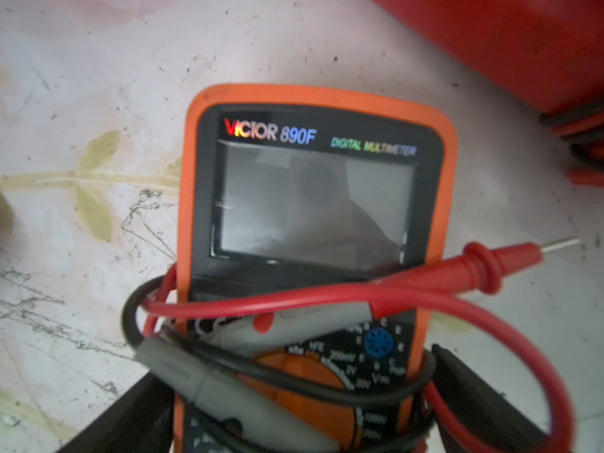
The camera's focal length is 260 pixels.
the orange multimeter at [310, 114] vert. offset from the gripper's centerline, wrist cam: Up 8 cm
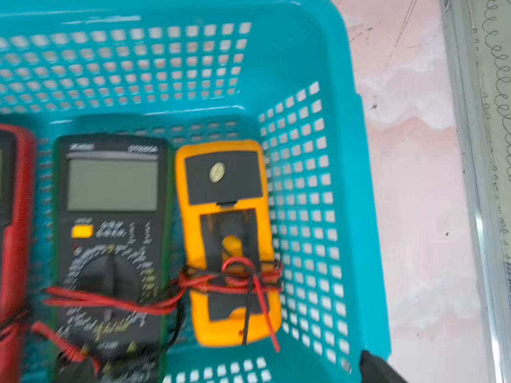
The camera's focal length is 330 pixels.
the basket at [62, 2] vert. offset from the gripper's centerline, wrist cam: Up 9 cm
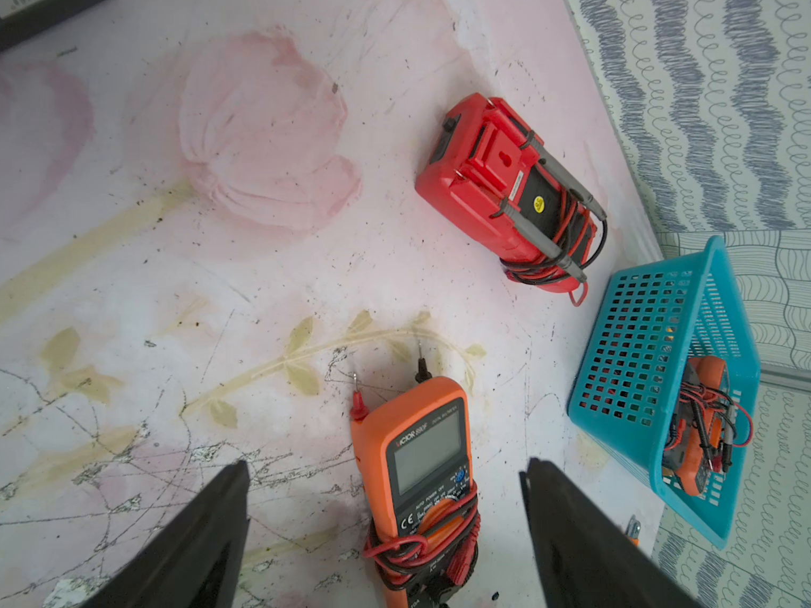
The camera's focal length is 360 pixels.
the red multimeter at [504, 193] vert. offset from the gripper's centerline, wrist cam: Up 2 cm
